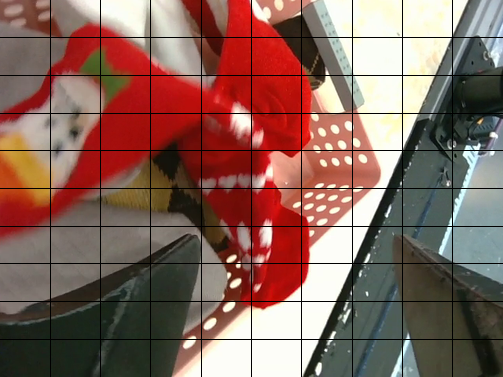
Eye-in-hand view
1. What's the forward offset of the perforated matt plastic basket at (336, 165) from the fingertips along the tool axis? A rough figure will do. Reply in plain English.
Close to 13 cm.
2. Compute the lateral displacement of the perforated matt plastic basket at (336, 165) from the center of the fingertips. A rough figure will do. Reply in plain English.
3 cm to the right, roughly.
